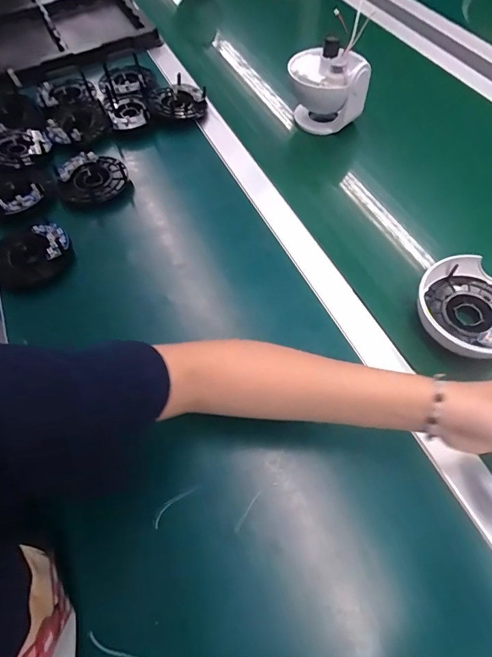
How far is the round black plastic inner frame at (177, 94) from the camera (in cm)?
65.1
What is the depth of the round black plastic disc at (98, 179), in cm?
56.6
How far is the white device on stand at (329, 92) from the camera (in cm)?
59.8
